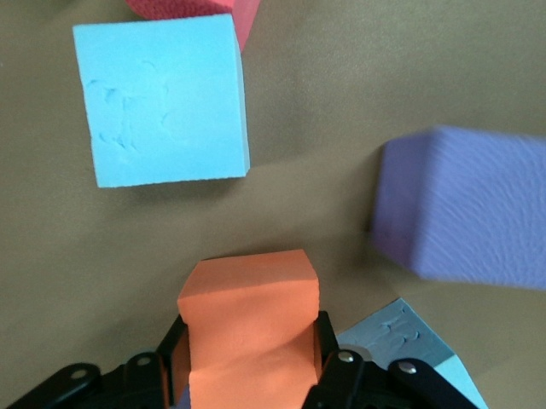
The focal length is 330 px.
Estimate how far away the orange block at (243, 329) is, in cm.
14.4
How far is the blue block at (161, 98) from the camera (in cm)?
12.4
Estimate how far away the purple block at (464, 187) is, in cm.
13.9
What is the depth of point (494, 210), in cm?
13.7
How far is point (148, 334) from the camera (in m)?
0.202
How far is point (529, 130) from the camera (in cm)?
19.2
